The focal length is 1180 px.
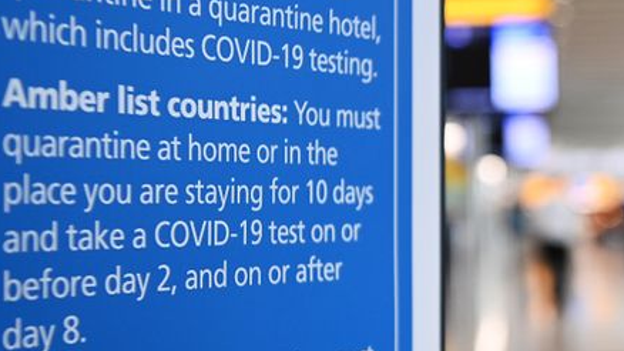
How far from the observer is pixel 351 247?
134 centimetres

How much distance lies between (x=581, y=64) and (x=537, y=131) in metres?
20.7

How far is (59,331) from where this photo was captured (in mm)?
1128

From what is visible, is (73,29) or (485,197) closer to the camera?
(73,29)

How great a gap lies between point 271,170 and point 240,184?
42 mm

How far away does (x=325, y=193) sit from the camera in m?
1.32

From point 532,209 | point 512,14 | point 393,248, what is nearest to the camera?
point 393,248

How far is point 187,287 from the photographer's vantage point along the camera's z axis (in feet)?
3.97

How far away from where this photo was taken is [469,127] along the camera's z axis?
1890cm

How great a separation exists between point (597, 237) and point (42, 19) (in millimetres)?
45972

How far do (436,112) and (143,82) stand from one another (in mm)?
403

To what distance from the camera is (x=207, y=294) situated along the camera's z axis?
1228 mm

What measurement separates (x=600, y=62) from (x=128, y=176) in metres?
39.1

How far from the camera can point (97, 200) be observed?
3.78 feet

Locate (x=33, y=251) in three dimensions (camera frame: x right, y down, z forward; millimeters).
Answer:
(-249, 69, 1109)

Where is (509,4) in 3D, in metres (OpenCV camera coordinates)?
(3.01, -2.61, 17.97)

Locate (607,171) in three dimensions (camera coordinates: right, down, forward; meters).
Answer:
(15.90, -0.21, 62.58)

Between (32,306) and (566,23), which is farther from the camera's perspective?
(566,23)

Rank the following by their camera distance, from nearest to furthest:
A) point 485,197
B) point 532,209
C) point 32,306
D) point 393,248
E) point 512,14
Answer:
point 32,306, point 393,248, point 532,209, point 512,14, point 485,197

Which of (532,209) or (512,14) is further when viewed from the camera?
(512,14)

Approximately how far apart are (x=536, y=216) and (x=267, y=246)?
11.2 metres

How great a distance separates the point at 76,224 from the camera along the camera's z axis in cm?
114

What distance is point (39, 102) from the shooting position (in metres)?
1.12
